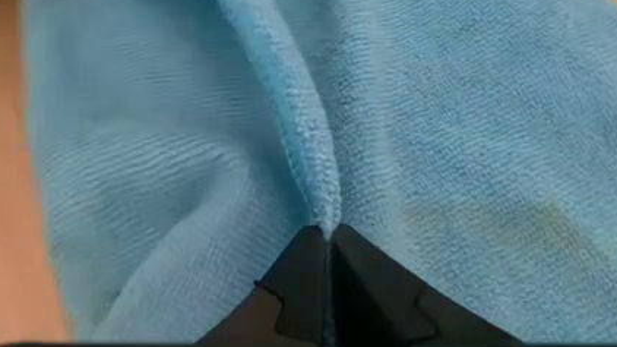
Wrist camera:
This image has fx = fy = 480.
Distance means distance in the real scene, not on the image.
The spot at pixel (255, 133) lies at a distance from the spot at pixel (182, 37) of about 1.9 inches.
Ranking the spot at pixel (481, 314) and the spot at pixel (182, 37) by depth, the farther comes out as the spot at pixel (182, 37).
The additional distance from the camera to the spot at pixel (414, 128), beyond the spot at pixel (250, 265), is 1.1 inches.
Checking the spot at pixel (481, 31) against the spot at pixel (255, 133), the farther from the camera turns out to be the spot at pixel (481, 31).
The image puts the spot at pixel (111, 46) at a depth of 6.3 inches.
